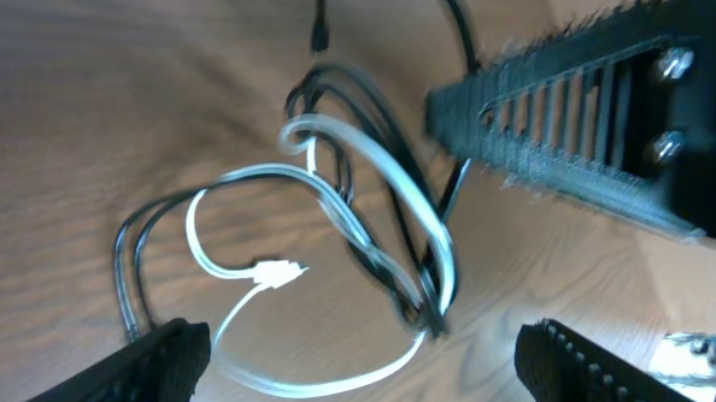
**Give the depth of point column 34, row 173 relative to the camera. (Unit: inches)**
~10 inches

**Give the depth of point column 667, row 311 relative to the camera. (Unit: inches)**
~31 inches

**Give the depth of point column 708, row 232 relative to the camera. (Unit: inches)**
~4 inches

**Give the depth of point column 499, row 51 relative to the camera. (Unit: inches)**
~24 inches

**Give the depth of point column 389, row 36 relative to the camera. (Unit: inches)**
~19 inches

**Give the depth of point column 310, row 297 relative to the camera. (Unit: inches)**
~13 inches

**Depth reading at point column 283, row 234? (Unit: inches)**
~13 inches

